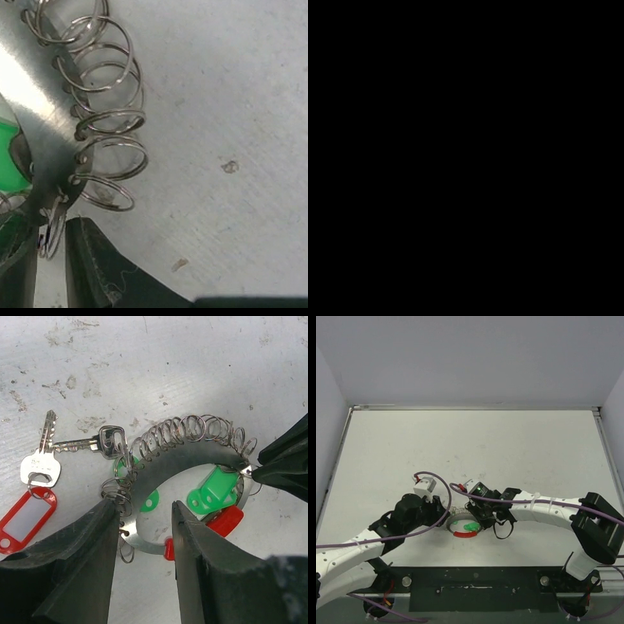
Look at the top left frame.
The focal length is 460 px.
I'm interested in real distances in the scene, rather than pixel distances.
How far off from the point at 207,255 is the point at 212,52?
76mm

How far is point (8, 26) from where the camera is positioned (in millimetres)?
131

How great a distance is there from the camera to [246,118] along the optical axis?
0.16m

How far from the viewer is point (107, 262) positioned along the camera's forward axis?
9.6 centimetres

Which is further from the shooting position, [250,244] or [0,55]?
[250,244]

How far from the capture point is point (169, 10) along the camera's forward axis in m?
0.14

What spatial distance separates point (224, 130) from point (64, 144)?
0.05 meters

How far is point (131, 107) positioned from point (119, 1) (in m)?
0.03

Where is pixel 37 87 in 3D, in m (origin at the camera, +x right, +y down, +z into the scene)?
(-0.036, -0.021, 0.138)

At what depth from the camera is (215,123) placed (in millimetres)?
160

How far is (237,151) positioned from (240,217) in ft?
0.09

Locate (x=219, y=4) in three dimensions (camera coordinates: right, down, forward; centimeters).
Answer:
(1.9, -4.5, 14.5)

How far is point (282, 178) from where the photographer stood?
0.17 metres

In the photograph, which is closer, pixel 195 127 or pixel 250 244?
pixel 195 127

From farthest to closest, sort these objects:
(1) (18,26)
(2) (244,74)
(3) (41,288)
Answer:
(3) (41,288), (2) (244,74), (1) (18,26)

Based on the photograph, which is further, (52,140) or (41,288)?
(41,288)

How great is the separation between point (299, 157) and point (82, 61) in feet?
0.27

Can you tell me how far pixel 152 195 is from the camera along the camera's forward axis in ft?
0.55

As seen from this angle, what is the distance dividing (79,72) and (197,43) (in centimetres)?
3.8

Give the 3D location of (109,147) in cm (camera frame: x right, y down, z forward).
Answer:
(-1.5, -0.2, 15.6)

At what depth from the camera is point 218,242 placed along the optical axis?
17.9 cm

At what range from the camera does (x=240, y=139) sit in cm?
16.4

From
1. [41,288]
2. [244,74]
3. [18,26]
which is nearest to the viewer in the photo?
[18,26]
